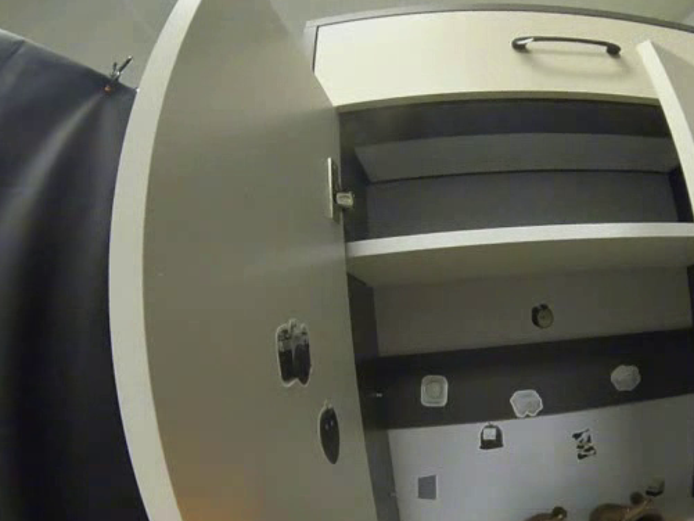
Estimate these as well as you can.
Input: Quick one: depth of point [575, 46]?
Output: About 39.0cm.
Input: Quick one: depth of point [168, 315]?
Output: About 13.5cm.
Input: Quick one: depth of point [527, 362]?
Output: About 58.3cm.
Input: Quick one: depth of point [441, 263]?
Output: About 48.0cm.
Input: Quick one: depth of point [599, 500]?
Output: About 50.5cm.
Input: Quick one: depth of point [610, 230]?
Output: About 37.0cm.
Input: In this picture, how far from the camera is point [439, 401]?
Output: I'd estimate 59.9cm.
